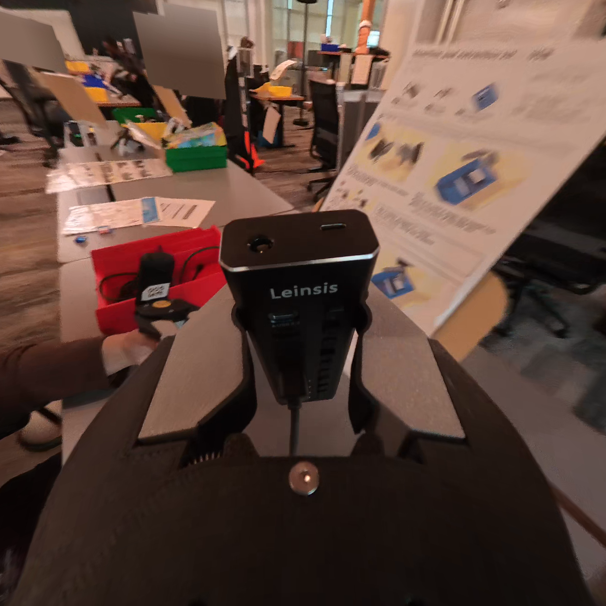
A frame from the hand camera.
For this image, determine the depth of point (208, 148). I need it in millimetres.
1212 mm from the camera.

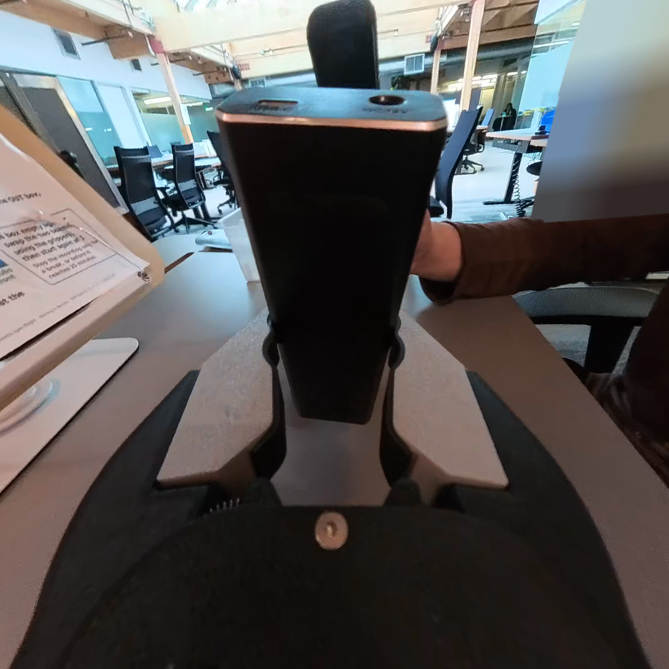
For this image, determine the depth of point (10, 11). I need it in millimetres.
4348 mm from the camera.

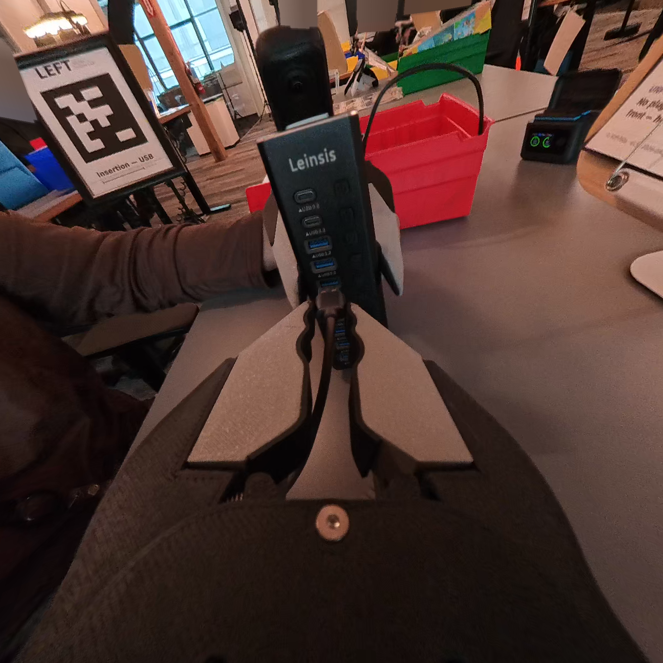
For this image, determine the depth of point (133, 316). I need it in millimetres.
516 mm from the camera.

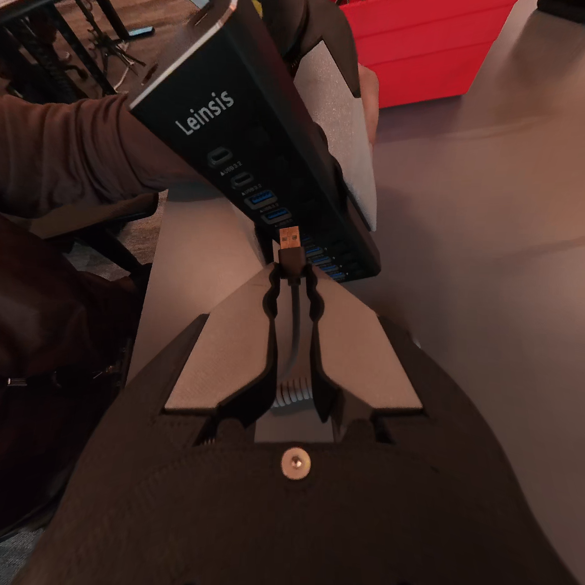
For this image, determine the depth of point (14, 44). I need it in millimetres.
1507 mm from the camera.

